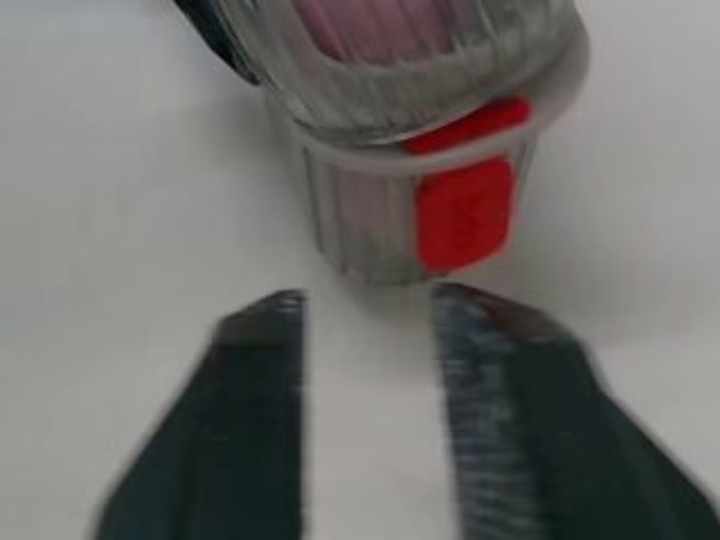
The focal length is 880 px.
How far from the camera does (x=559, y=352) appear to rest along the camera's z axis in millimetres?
78

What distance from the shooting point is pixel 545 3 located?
0.12 meters

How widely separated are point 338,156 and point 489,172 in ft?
0.07

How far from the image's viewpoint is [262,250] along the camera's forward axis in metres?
0.18

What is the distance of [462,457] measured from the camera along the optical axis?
89 millimetres

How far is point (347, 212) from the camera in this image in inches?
5.70

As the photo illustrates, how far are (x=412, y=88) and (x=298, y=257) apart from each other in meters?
0.07

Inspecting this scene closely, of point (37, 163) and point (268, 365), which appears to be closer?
point (268, 365)

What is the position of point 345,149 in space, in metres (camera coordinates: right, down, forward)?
(-0.002, -0.017, 0.127)

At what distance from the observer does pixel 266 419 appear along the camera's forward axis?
7.0 centimetres

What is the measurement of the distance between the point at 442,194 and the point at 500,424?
0.06 meters

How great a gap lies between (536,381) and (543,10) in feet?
0.22

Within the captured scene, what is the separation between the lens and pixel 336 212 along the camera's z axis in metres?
0.15

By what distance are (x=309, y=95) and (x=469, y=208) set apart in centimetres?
3.1

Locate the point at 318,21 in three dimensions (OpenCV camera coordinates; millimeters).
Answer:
(-6, -34, 119)

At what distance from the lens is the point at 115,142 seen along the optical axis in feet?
0.67

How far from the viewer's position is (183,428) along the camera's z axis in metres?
0.07

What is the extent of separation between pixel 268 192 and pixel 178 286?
3.0cm

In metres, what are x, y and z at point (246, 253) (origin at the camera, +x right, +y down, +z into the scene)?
(-0.024, -0.004, 0.185)
